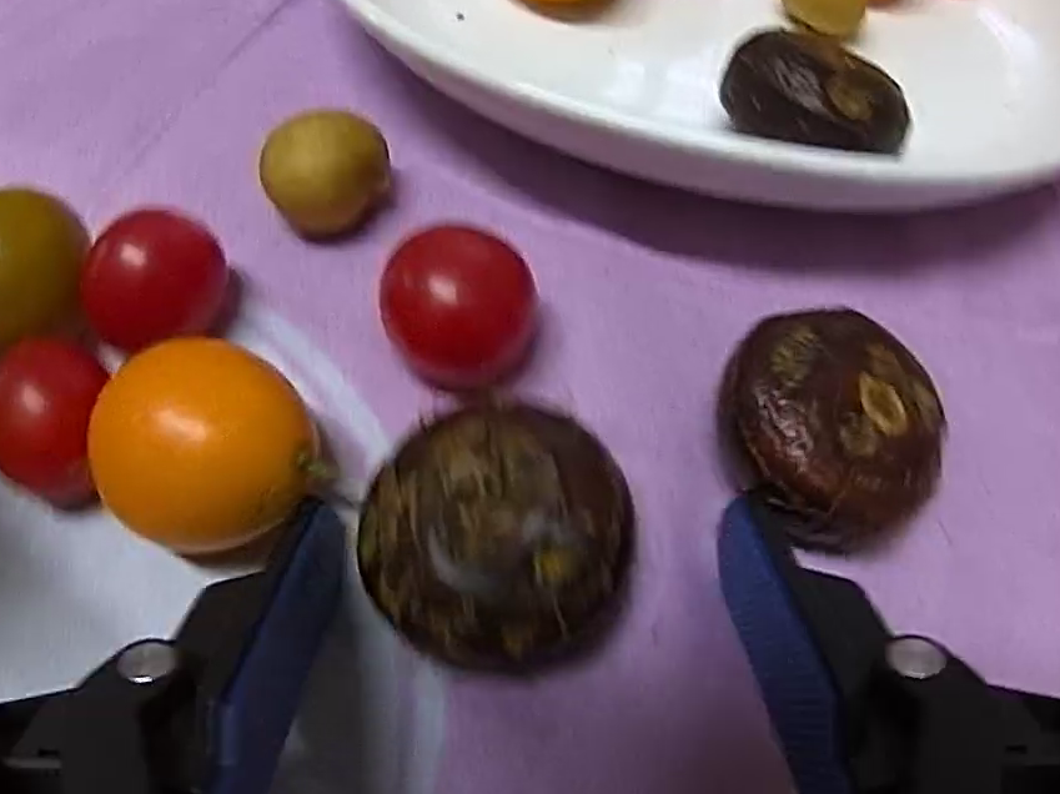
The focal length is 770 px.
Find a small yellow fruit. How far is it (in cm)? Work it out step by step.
Position in the image: (322, 171)
Endpoints: (276, 208), (379, 131)
Span in pixels = √((379 - 276)² + (208 - 131)²) = 129 px
Real span ≈ 2.7 cm
Distance = focal length × real span / span in pixels = 770 × 2.7 / 129 = 16.1 cm
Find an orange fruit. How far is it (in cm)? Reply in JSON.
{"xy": [197, 443], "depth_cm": 10.0}
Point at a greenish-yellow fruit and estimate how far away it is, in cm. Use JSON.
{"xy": [10, 271], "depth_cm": 12.3}
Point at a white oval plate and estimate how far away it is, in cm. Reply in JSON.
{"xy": [422, 0], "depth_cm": 21.1}
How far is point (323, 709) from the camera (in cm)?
10.4
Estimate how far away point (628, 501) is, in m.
0.11
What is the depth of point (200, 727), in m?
0.07
